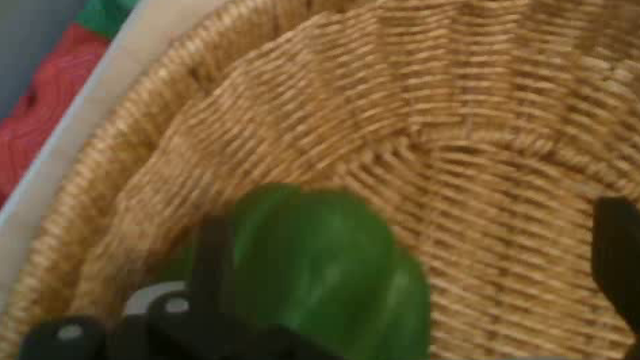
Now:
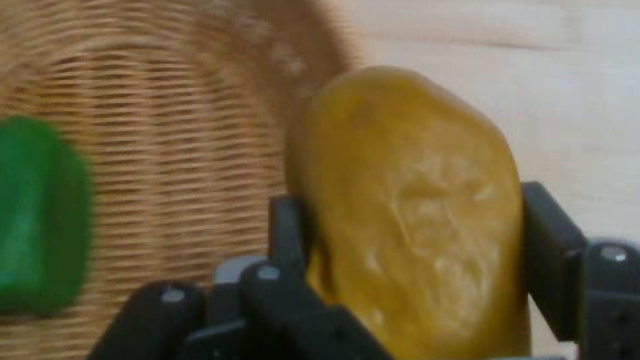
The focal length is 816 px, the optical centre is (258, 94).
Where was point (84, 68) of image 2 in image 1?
[483, 169]
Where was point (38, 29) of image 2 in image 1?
[440, 89]
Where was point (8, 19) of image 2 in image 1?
[413, 65]
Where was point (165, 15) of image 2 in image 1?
[628, 141]
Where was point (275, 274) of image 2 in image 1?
on the gripper
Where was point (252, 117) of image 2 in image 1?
out of view
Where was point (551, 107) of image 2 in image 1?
out of view
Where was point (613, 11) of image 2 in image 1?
out of view
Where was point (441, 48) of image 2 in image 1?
out of view
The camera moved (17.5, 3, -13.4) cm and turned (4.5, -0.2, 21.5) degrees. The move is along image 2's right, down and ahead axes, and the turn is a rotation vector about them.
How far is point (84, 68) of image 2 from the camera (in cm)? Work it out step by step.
Match in image 1: (483, 169)
Lens distortion: small
With the camera's turn undone = (483, 169) rotated by (-4.5, 0.2, -21.5) degrees = (511, 144)
Shift in x = 511 - 84 = 427 px
Pixels from centre = 511 - 258 = 253 px
Depth = (focal length * move right - pixels from centre * move ahead) / shift = (816 * 17.5 - 253 * (-13.4)) / 427 = (14280 - (-3390.2)) / 427 = 17670.2 / 427 = 41.4 cm
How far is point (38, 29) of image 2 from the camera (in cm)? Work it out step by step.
Match in image 1: (440, 89)
Lens distortion: small
With the camera's turn undone = (440, 89) rotated by (-4.5, 0.2, -21.5) degrees = (440, 85)
Shift in x = 440 - 38 = 402 px
Pixels from centre = 440 - 258 = 182 px
Depth = (focal length * move right - pixels from centre * move ahead) / shift = (816 * 17.5 - 182 * (-13.4)) / 402 = (14280 - (-2438.8)) / 402 = 16718.8 / 402 = 41.6 cm
